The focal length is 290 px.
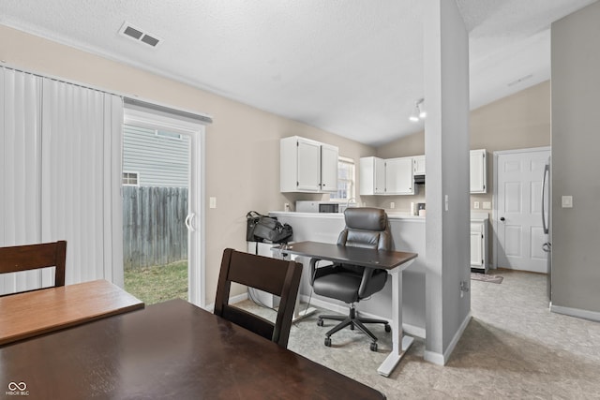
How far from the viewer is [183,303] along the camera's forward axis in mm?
1162

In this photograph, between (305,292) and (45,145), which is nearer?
(45,145)

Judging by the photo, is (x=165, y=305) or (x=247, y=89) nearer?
(x=165, y=305)

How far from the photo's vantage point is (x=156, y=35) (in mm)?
2275

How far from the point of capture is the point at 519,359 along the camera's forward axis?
7.22ft

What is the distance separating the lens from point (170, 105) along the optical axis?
2.80m

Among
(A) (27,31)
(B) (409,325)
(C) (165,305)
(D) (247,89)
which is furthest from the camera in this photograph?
(D) (247,89)

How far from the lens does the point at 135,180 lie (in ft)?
8.95

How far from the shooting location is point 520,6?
2816 mm

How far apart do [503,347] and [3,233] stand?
12.5 ft

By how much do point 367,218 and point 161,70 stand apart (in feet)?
7.83

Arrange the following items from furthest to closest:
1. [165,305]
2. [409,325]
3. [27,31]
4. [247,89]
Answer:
[247,89] > [409,325] > [27,31] > [165,305]

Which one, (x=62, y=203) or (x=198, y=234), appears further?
(x=198, y=234)

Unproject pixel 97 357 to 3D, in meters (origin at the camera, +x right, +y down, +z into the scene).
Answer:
(-0.54, 0.42, 0.76)

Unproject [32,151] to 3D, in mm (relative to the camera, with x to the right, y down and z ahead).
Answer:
(-1880, -342, 2023)

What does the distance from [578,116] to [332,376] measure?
3924 millimetres

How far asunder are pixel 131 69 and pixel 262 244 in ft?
7.10

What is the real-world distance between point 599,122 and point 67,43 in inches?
193

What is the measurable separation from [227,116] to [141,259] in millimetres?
1809

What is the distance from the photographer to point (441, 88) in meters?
2.15

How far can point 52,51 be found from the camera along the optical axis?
217cm

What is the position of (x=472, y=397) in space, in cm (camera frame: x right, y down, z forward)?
(106, 122, 177)

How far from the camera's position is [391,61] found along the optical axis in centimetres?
327
